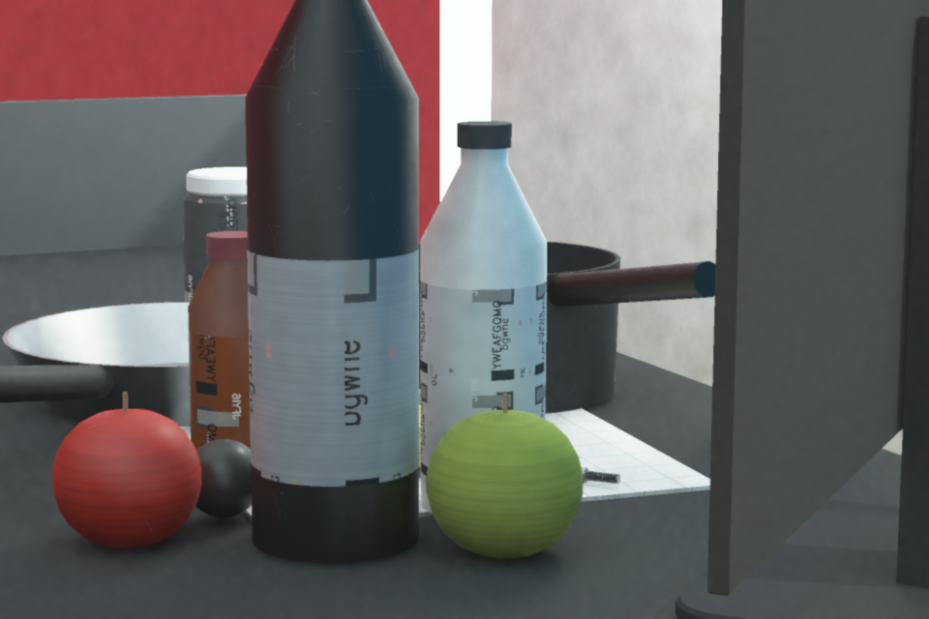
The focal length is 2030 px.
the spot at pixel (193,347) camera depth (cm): 119.6
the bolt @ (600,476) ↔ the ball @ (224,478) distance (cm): 22.6
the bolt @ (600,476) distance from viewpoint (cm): 117.5
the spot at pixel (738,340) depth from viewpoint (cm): 70.5
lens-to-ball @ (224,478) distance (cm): 108.6
